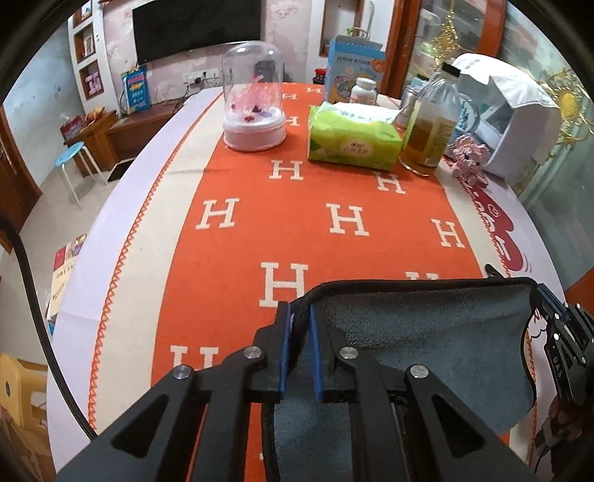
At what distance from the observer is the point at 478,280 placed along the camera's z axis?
0.208 meters

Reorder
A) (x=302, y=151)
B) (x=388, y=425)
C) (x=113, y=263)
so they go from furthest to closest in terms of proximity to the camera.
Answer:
1. (x=302, y=151)
2. (x=113, y=263)
3. (x=388, y=425)

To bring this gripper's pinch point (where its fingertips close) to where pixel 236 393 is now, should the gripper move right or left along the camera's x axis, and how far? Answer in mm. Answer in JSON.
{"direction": "left", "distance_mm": 17}

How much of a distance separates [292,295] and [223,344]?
0.250 ft

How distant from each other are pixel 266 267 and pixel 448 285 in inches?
7.64

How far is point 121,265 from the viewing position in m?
0.208

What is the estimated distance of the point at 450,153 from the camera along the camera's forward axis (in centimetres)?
36.3

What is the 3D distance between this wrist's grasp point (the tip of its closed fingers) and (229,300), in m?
0.091

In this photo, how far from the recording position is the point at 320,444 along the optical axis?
11.6 cm

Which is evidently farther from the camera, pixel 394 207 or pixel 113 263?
pixel 394 207

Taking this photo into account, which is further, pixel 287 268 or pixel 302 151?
pixel 302 151

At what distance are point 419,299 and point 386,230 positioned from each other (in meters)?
0.095

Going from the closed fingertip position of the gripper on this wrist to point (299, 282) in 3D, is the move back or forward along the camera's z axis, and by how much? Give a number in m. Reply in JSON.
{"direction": "forward", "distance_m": 0.083}

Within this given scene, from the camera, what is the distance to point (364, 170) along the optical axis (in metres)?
0.322

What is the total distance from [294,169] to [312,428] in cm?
30.4

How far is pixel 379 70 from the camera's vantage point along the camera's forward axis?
369 mm

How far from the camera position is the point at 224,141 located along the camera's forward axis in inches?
13.49

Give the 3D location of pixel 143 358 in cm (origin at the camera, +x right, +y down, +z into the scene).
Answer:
(-13.9, 9.8, 15.7)

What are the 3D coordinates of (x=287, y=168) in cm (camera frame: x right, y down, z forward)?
(-1.2, -11.9, 31.2)

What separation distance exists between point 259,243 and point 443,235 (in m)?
0.238

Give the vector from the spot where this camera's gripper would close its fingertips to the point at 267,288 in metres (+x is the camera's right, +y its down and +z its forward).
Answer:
(-0.026, 0.000, 0.078)

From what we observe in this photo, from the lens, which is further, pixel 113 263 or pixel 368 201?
pixel 368 201

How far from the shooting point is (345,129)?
0.914ft

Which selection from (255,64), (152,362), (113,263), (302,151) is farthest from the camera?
(302,151)

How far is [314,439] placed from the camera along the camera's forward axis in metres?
0.117

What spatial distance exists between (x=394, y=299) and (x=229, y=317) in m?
0.150

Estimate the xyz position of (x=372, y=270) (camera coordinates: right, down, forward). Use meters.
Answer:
(0.078, 0.020, 0.225)
